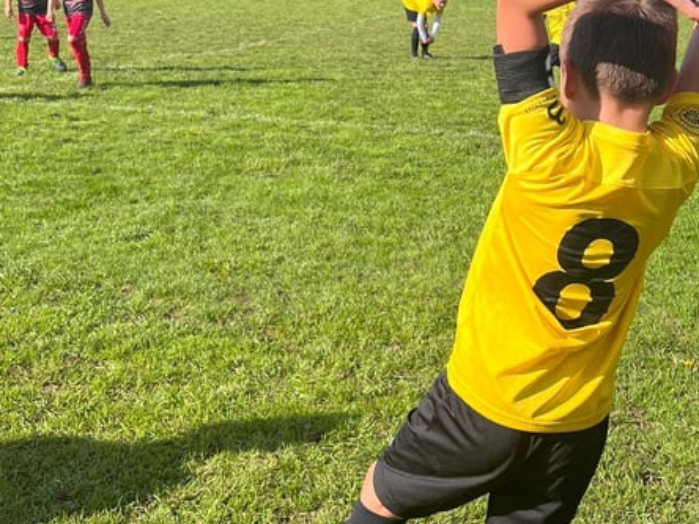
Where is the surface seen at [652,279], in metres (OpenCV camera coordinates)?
(1.97, 0.11, 6.13)

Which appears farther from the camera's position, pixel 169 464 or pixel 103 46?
pixel 103 46

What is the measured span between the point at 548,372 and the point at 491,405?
6.1 inches

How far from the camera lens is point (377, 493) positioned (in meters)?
2.47

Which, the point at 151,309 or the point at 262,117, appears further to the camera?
the point at 262,117

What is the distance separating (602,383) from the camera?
7.49 ft

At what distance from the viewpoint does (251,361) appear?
16.6ft

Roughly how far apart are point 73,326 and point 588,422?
3.76 m

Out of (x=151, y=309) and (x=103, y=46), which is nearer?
(x=151, y=309)

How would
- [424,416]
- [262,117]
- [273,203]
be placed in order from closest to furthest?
[424,416], [273,203], [262,117]

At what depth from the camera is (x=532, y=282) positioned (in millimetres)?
2165

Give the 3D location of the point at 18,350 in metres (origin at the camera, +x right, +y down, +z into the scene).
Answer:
(-1.71, 0.45, 5.15)

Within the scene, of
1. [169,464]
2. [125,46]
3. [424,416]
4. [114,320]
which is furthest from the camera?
[125,46]

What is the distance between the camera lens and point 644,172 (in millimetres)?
2014

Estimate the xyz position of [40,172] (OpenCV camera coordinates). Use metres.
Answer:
(-2.64, -0.77, 8.40)

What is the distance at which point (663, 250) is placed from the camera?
6573 mm

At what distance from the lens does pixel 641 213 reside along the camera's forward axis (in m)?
2.07

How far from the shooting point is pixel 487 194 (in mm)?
7966

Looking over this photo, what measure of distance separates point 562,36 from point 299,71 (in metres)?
11.9

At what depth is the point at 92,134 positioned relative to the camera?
9755 millimetres

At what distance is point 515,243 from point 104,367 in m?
3.28

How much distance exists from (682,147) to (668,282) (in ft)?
13.8

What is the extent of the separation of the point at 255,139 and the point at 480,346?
7594mm
